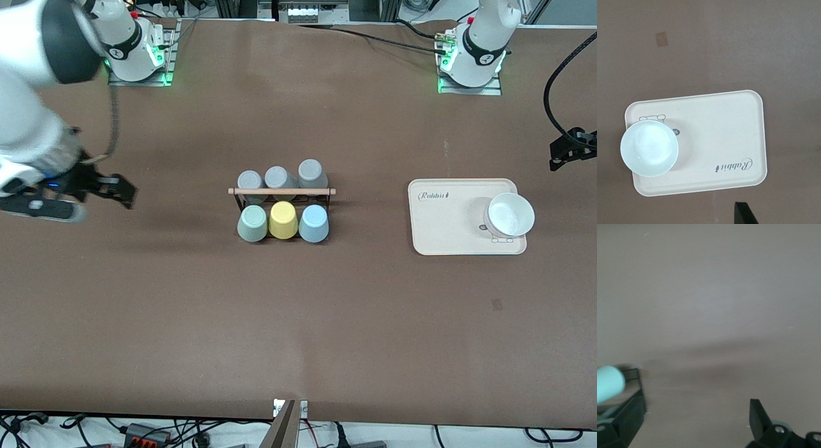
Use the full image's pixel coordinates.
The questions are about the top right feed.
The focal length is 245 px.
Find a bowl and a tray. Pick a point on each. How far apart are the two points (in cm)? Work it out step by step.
Bowl: at (649, 148), depth ≈ 54.0 cm
Tray: at (727, 132), depth ≈ 55.0 cm
Gap across the image ≈ 17.6 cm
Depth gap = 55.0 - 54.0 = 1.0 cm
Total distance = √(gap across the image² + depth gap²) = √(17.6² + 1.0²) = 17.6 cm
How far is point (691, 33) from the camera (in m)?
0.53
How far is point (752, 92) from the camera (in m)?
0.54
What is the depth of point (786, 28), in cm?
52.5
